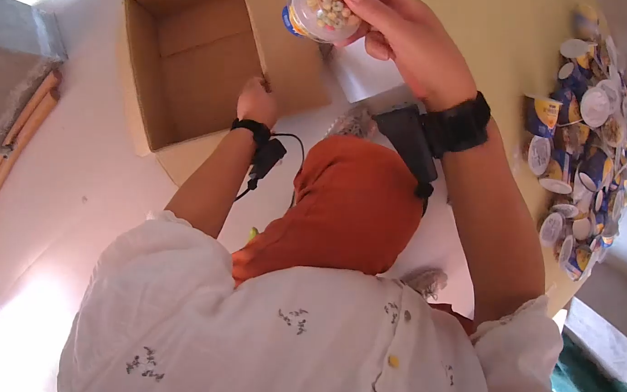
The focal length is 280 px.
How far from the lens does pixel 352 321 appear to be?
0.22 metres

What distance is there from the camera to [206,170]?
36.7 centimetres

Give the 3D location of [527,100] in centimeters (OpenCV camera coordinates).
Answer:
(34.9, -14.6, 33.3)

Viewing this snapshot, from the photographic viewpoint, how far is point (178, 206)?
0.31 meters

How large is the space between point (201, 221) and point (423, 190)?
25.0 cm

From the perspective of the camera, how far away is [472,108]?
18.4 centimetres

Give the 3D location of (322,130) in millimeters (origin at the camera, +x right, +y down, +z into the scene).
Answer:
(26, -175, 732)

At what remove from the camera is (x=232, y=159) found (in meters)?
0.39

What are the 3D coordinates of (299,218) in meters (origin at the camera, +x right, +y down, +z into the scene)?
(-0.014, 0.024, 0.295)

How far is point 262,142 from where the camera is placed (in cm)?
42.3

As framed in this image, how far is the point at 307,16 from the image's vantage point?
0.648 feet

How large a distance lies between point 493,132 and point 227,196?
12.92 inches

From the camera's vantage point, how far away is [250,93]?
451mm

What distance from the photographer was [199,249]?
0.753 ft
